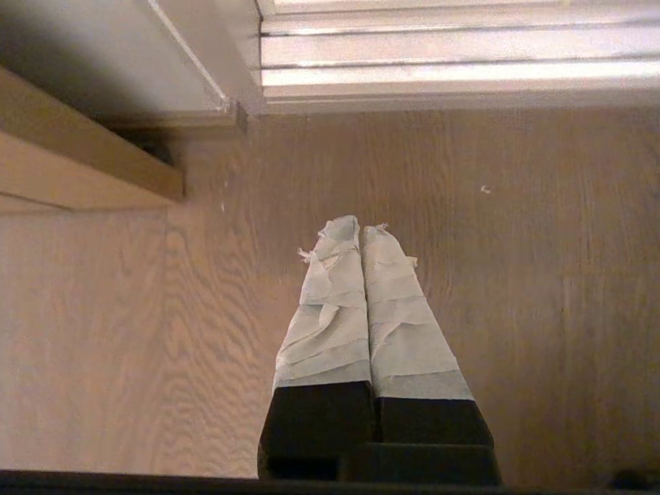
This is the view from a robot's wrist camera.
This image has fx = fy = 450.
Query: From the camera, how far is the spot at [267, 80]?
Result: 0.559 meters
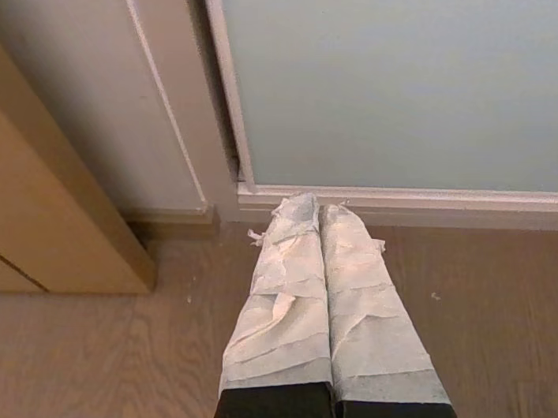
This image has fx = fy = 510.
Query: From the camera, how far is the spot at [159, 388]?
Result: 0.694 meters
